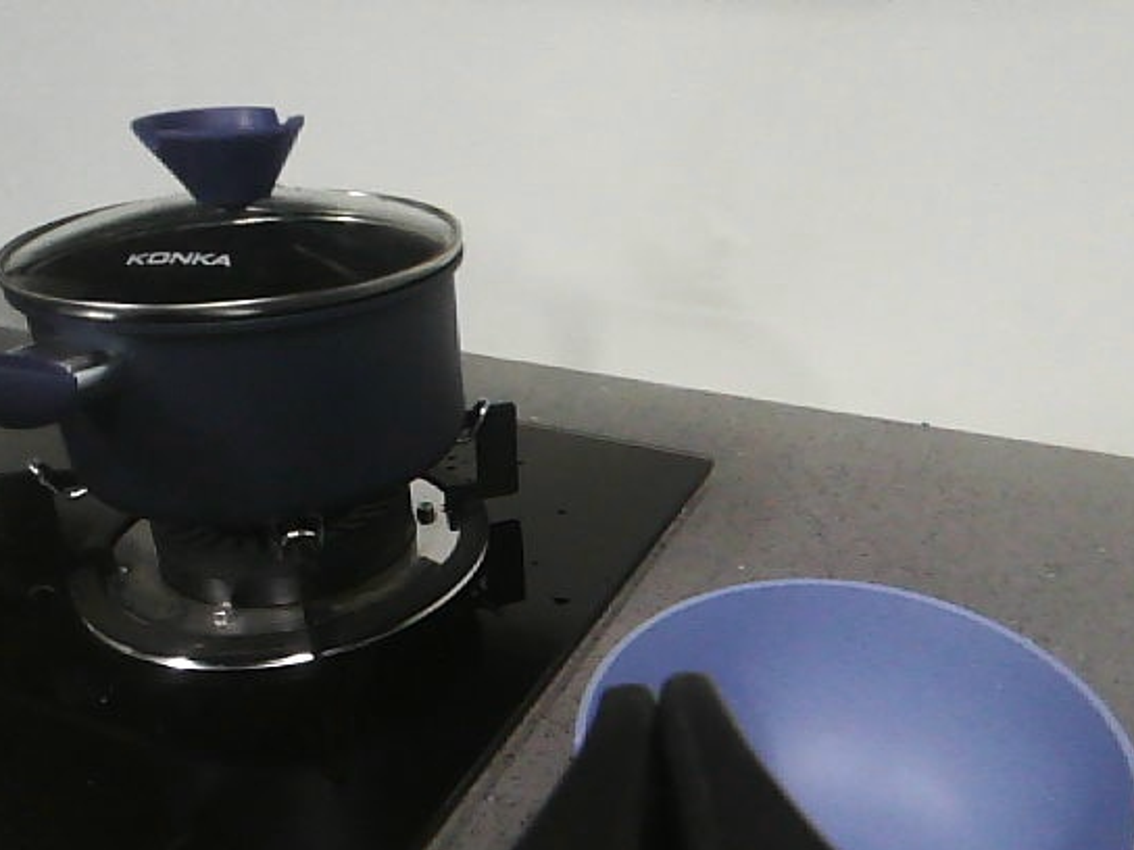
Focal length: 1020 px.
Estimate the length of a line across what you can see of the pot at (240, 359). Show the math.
True span ~ 16.6 cm
Edge pixels: (226, 109), (226, 526)
Apparent span = 526 - 109 = 417 px
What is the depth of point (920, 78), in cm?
55.6
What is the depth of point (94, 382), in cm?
34.2
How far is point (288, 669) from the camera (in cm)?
39.9
